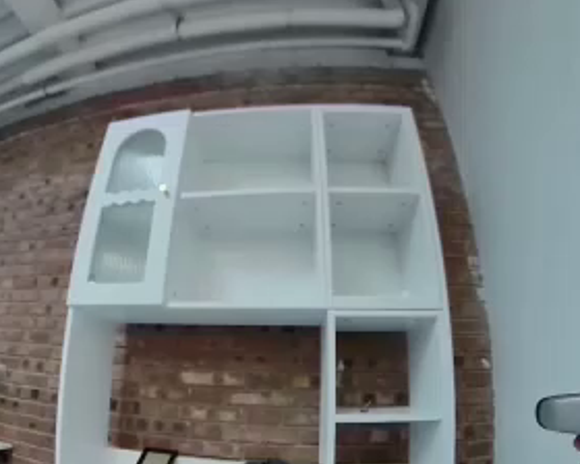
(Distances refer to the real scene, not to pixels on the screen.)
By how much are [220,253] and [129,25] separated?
136.9 cm

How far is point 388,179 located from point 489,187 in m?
0.36

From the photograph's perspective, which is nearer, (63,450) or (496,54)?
(63,450)

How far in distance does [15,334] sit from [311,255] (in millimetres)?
1247

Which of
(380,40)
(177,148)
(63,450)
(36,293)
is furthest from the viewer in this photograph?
(380,40)

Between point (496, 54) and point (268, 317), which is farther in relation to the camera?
point (496, 54)

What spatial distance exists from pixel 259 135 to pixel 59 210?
38.00 inches

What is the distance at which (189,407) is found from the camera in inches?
33.71

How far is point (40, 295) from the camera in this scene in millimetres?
1039

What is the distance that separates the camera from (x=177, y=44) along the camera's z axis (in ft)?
4.72

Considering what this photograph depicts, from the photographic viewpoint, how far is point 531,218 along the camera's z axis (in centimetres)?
84.3

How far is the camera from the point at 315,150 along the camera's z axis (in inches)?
36.13

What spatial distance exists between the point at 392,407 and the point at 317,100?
50.68 inches

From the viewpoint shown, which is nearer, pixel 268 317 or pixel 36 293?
pixel 268 317

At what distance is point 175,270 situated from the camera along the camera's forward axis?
2.601 ft

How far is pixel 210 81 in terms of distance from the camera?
1535 millimetres

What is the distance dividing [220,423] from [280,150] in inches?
37.27

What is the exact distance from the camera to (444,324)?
691 millimetres

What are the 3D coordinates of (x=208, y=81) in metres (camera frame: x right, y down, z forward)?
(-0.391, -0.771, 1.536)

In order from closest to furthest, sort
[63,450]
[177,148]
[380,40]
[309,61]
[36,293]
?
[63,450], [177,148], [36,293], [380,40], [309,61]

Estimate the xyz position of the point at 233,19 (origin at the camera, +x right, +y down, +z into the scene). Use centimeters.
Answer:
(-21.9, -92.8, 127.5)

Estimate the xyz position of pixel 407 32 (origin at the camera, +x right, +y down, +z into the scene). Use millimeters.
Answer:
(532, -918, 1348)

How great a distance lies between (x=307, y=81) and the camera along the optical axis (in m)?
1.51
